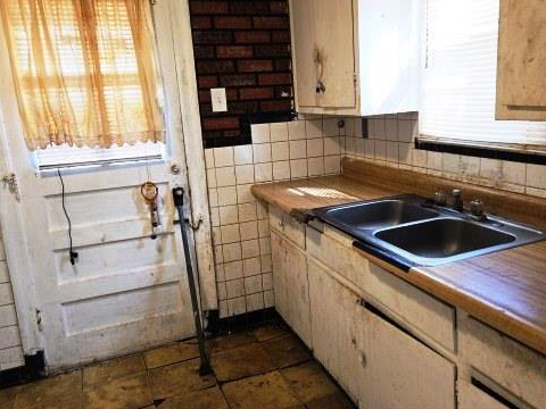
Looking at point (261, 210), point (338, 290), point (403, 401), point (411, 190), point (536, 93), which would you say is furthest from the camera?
point (261, 210)

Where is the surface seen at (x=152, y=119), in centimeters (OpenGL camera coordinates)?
(-63, 44, -246)

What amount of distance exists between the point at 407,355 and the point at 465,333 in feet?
1.04

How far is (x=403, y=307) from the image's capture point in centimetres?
150

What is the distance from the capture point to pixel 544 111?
1.25 meters

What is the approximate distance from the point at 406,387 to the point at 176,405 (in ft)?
3.93

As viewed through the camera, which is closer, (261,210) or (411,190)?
(411,190)

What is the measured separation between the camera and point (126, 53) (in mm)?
2367

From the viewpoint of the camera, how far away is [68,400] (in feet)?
7.74

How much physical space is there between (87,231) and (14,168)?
1.51 feet

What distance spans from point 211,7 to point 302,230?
131 cm

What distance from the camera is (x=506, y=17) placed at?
130 cm

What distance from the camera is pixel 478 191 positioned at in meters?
1.92

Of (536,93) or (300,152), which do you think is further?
(300,152)

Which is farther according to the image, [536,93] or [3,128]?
[3,128]

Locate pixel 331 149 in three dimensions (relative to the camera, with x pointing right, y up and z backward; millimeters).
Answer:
(373, 350, -2937)

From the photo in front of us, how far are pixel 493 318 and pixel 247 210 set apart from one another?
187 centimetres

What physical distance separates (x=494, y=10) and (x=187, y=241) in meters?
1.81

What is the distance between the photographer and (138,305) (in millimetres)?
2690

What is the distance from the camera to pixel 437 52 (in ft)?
6.87

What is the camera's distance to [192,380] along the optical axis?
7.98ft

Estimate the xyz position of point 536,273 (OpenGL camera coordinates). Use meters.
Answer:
(0.73, -0.19, -1.26)

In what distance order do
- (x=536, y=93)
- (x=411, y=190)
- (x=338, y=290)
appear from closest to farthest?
(x=536, y=93)
(x=338, y=290)
(x=411, y=190)
